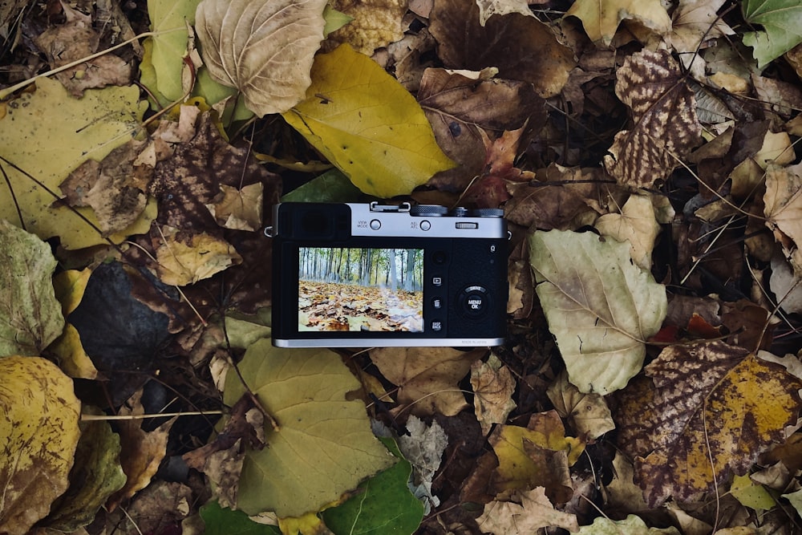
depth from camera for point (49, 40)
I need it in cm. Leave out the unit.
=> 42.0
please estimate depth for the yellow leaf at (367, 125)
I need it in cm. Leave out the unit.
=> 40.1
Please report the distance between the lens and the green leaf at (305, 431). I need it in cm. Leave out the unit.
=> 40.7
